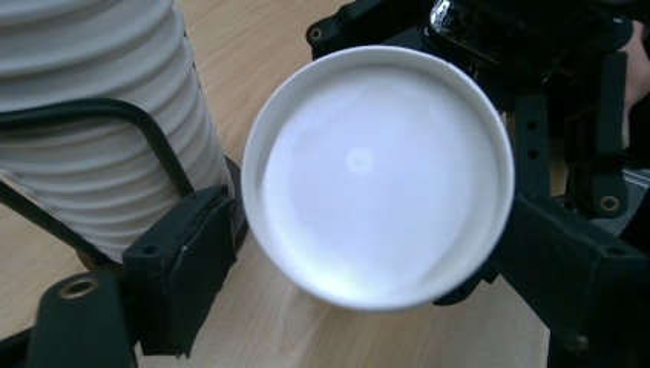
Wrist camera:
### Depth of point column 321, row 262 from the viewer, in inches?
Around 3.6 in.

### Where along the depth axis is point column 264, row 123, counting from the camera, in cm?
Around 8.0 cm.

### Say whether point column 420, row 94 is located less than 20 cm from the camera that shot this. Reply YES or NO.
YES.

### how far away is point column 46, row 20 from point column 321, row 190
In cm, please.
Around 8.5 cm.

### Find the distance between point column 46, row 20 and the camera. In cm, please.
Around 8.7 cm.

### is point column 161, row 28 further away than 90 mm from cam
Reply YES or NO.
YES.

